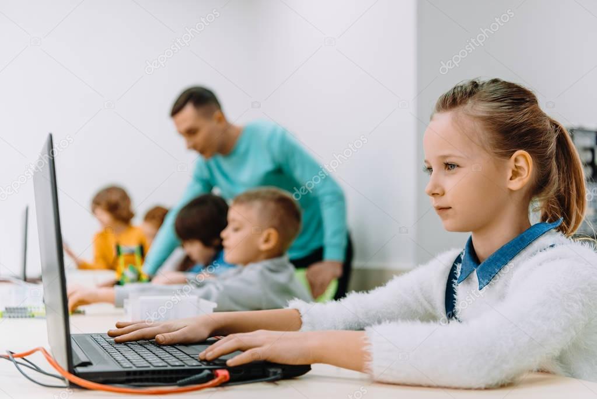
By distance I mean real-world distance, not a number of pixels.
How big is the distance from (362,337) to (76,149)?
12.8 ft

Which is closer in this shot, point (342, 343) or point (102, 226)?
point (342, 343)

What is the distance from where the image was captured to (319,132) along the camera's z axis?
3.35m

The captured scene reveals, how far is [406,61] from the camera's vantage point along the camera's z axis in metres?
2.54

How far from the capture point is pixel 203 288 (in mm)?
1489

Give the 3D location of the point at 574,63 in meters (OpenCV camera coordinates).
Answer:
(1.02, -0.50, 2.29)

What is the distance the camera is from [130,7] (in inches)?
173

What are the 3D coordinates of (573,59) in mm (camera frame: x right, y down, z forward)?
(1014, -516, 2289)

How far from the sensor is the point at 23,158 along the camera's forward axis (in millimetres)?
4070

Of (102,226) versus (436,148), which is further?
(102,226)

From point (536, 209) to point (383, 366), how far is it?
1.40 feet

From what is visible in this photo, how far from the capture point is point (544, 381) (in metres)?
0.73

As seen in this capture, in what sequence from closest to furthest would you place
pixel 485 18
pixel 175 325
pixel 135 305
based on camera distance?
pixel 175 325, pixel 135 305, pixel 485 18

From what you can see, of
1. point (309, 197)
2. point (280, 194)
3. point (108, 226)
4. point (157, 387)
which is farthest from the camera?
point (108, 226)

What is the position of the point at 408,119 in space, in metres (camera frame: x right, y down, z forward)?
(0.45, -0.33, 2.56)

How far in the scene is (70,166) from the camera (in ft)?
13.9

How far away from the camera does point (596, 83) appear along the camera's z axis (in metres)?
2.25

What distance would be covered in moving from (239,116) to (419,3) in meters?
2.19

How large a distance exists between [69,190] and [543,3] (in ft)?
10.6

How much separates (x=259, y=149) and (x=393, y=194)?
62 cm

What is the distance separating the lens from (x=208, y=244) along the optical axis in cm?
246

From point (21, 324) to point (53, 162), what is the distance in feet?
2.56

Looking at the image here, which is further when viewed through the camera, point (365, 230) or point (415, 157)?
point (365, 230)
